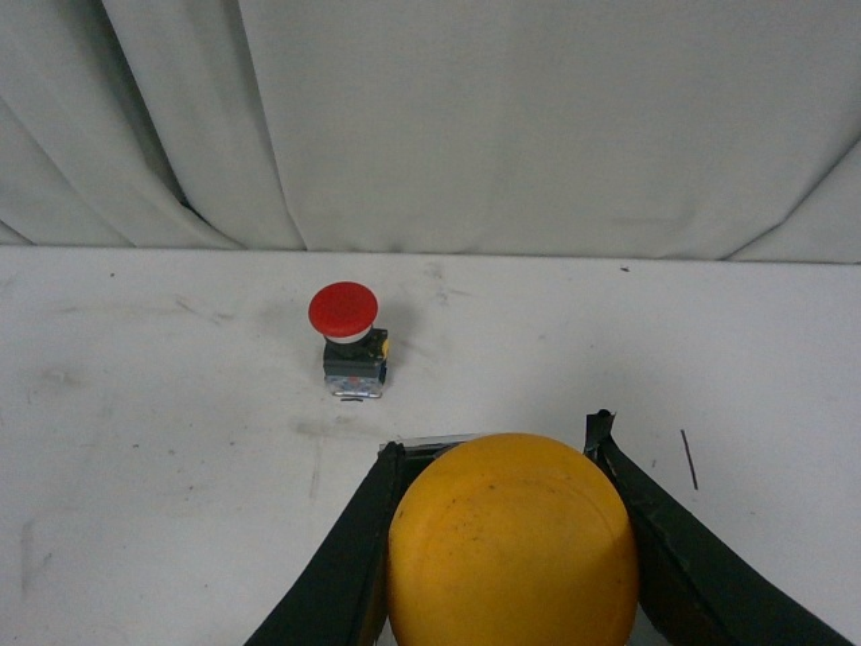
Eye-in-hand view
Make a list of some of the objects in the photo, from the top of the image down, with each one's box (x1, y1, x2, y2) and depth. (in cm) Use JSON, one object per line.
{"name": "gray curtain", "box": [0, 0, 861, 262], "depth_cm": 30.7}
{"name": "red emergency stop button", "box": [308, 281, 378, 343], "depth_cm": 29.5}

